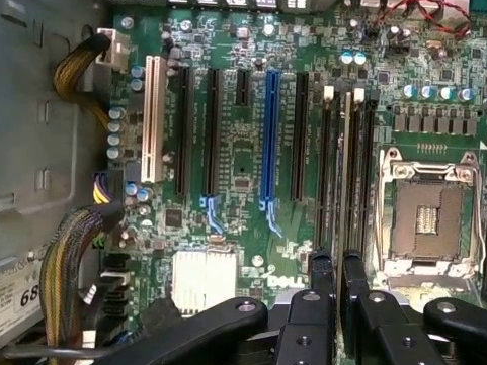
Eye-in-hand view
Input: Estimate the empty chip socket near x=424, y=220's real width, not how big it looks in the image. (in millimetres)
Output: 47 millimetres.
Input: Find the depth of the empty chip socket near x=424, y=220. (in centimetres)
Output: 28.8 centimetres.
